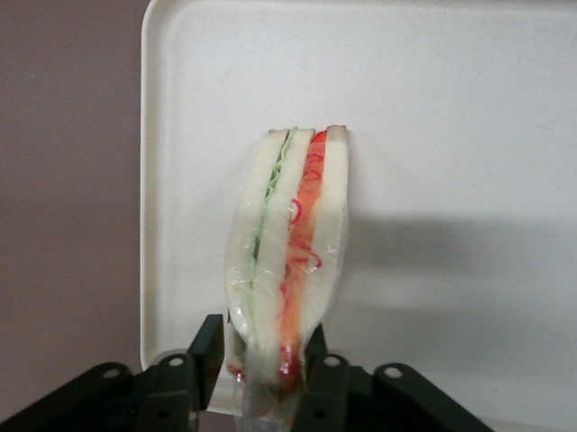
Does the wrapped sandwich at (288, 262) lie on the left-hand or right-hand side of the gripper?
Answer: Right
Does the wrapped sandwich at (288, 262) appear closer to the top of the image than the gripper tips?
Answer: Yes
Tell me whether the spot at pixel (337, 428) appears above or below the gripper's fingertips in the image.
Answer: Below
